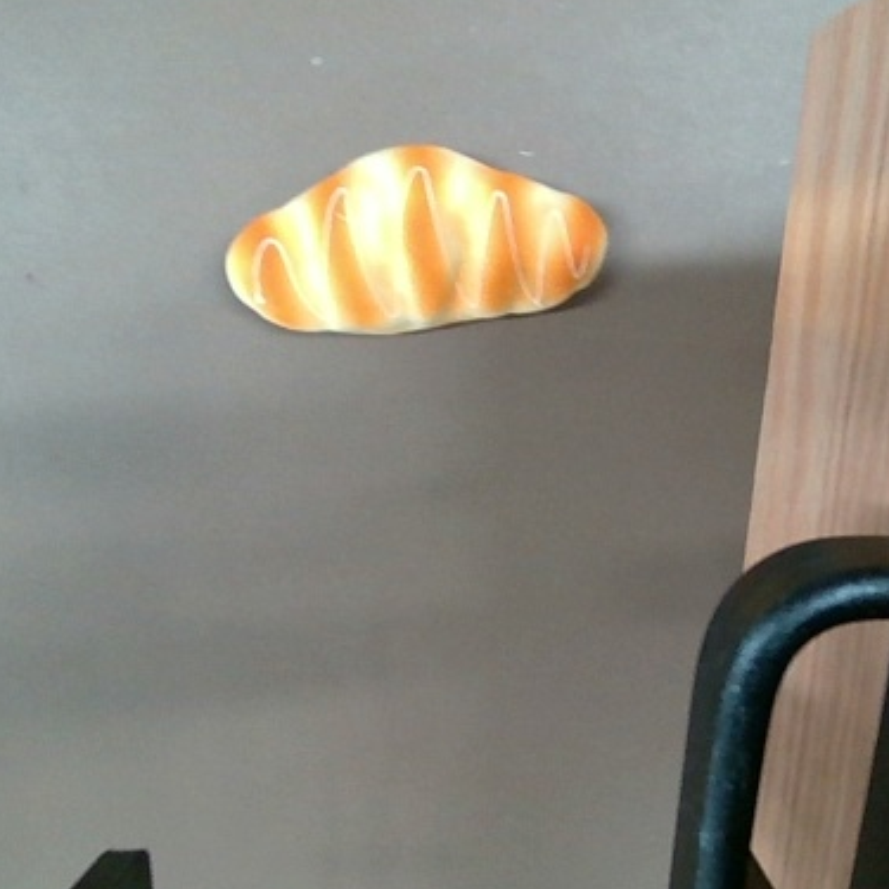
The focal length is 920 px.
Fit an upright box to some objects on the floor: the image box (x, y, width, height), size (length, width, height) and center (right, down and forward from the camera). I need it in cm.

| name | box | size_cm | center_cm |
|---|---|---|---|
| orange toy bread | [225, 145, 382, 189] | [13.1, 6.0, 3.7] | [-1.0, -7.3, 33.9] |

